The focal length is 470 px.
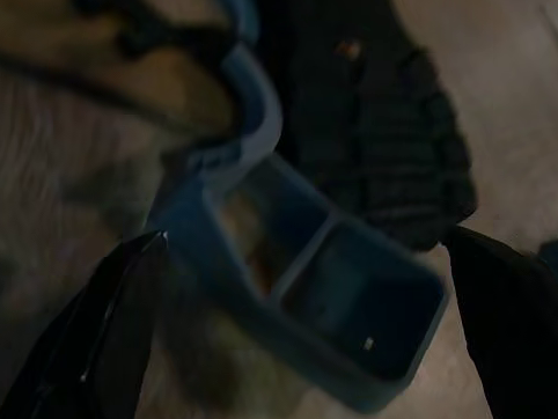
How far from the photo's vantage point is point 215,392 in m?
0.143

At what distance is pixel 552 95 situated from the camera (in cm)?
31.6

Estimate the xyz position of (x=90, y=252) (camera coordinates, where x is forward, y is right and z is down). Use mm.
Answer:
(139, -55, 13)

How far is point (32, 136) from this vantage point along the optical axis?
141 mm

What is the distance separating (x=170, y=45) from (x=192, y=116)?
0.028 meters

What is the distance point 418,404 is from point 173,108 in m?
0.135

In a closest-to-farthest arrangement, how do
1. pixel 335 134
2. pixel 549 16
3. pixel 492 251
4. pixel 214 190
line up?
1. pixel 492 251
2. pixel 214 190
3. pixel 335 134
4. pixel 549 16

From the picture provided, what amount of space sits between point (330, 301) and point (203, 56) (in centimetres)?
9.8

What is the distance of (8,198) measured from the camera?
13.3 centimetres

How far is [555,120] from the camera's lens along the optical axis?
304 millimetres

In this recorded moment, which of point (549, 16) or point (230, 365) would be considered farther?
point (549, 16)

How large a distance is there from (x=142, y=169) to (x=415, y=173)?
0.105 meters

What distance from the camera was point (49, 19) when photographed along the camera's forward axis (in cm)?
15.3

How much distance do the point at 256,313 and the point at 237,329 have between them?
0.037 m

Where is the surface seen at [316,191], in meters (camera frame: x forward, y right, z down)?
(0.158, 0.013, -0.006)

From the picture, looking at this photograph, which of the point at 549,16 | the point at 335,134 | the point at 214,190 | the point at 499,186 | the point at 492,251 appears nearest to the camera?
the point at 492,251

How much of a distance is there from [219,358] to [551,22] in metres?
0.365

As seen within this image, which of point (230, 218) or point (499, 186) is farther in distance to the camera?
point (499, 186)

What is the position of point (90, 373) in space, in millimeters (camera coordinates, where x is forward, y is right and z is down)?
(68, -27, 23)

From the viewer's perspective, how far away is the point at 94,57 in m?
0.156

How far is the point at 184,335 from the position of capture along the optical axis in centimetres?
14.5

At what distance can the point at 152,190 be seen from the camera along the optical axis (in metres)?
0.153

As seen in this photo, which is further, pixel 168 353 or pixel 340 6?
pixel 340 6
